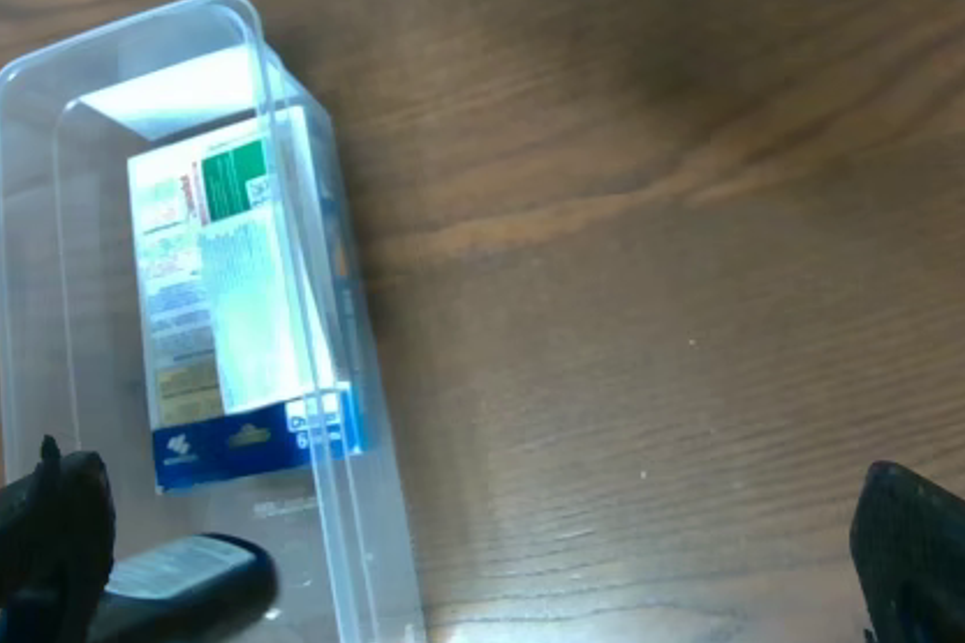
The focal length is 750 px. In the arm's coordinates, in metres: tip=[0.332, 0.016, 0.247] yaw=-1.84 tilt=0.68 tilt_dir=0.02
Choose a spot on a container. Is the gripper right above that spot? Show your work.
Container: at (63, 387)
Spot straight below the gripper: (609, 442)
Error right in the picture ≈ -0.230 m
Error up in the picture ≈ 0.021 m
Picture right, in the arm's axes = (cos(yaw), sin(yaw)) = (cos(-1.84), sin(-1.84)) = (-0.266, -0.964)
Picture up, in the arm's axes = (-sin(yaw), cos(yaw)) = (0.964, -0.266)
Move = error right · picture right + error up · picture up = -0.230 · (-0.266, -0.964) + 0.021 · (0.964, -0.266) = (0.081, 0.216) m
New position = tip + move = (0.332, 0.016) + (0.081, 0.216) = (0.413, 0.232) m
Length of the move = √(0.081² + 0.216²) = 0.231 m
Lined up (within 0.02 m)? 0.231 ≥ 0.02, so no
